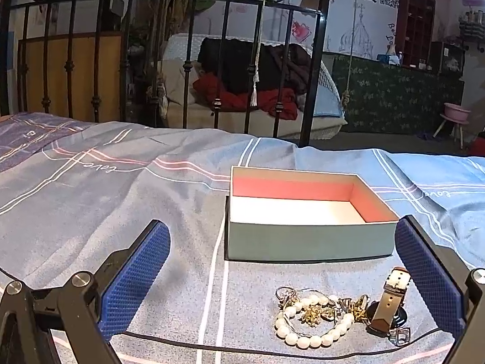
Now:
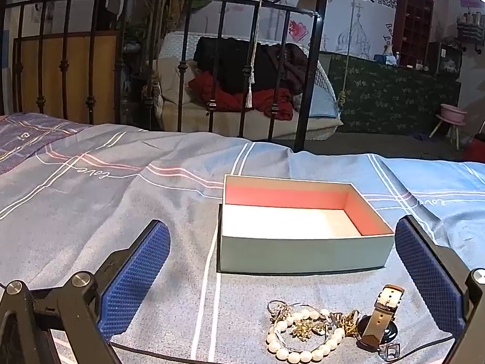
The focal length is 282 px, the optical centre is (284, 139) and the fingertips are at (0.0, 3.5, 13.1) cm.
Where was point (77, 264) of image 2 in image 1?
[83, 254]
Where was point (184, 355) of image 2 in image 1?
[191, 340]
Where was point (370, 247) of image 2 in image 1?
[378, 234]
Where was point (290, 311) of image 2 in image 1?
[298, 297]
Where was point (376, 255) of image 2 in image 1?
[383, 243]
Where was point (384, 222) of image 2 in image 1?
[390, 210]
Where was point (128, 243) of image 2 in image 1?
[128, 242]
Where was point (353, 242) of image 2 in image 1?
[360, 229]
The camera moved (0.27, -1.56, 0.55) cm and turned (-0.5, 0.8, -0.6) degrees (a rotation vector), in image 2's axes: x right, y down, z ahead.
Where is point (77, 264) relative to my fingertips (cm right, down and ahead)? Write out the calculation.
Same point in image 1: (83, 254)
Lens distortion: too large to triangulate
Depth ≈ 20.8 cm
Right of the camera ≈ -21.1 cm
Down from the camera ≈ 12.8 cm
From the fingertips = (right, down, depth) − fingertips = (-21.1, 12.8, 20.8) − (0.0, 3.5, 13.1) = (-21.1, 9.3, 7.7) cm
Between the fingers? no
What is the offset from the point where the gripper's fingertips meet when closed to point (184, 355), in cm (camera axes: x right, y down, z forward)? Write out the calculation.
Same point in image 1: (191, 340)
Lens distortion: too large to triangulate
Depth ≈ 15.4 cm
Right of the camera ≈ -7.4 cm
Down from the camera ≈ 16.1 cm
From the fingertips = (right, down, depth) − fingertips = (-7.4, 16.1, 15.4) − (0.0, 3.5, 13.1) = (-7.4, 12.6, 2.3) cm
Between the fingers? no
